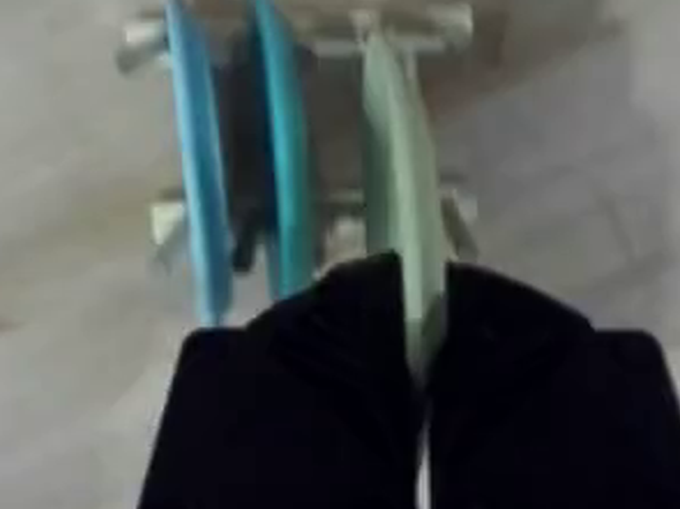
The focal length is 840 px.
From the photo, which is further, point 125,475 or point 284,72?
point 125,475

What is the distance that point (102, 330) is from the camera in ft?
1.179

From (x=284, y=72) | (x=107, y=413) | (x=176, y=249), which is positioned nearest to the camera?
(x=284, y=72)

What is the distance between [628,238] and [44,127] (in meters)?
0.238

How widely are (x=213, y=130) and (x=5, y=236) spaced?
6.06 inches

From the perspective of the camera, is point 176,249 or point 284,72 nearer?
point 284,72

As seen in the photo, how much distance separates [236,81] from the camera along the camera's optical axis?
31.9 centimetres

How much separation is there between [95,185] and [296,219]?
12.4cm

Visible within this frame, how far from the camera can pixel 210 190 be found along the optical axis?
23.2 cm

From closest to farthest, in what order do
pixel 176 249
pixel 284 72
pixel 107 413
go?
1. pixel 284 72
2. pixel 176 249
3. pixel 107 413

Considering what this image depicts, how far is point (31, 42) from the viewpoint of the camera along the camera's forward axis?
325 mm

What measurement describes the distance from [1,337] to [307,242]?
0.170 meters

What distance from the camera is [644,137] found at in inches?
13.16

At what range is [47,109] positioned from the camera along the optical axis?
332 mm

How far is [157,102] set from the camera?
33.1cm

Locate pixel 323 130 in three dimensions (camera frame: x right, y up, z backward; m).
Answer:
(-0.006, 0.049, -0.333)

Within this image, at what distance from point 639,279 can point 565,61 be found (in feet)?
0.327

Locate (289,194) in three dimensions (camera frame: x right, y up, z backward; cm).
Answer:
(-1.4, 1.8, -24.8)

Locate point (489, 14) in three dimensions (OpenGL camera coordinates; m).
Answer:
(0.058, 0.093, -0.320)

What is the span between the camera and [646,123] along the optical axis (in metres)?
0.333

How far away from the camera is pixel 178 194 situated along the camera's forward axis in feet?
1.102

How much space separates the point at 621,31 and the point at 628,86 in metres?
0.022
